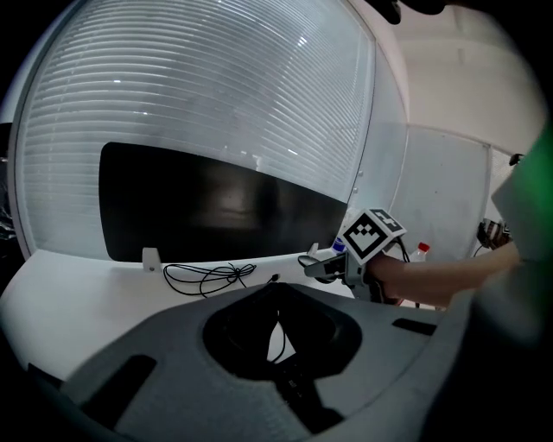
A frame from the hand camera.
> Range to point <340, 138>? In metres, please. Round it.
About 0.46 m.
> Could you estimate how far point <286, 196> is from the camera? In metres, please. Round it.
It's 0.36 m away.
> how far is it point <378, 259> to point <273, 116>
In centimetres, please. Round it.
I get 40 cm.
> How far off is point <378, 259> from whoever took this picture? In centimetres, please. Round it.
It's roughly 17 cm from the lens.
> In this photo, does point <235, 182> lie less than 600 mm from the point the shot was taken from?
yes
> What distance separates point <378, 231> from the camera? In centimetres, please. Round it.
About 16 cm.
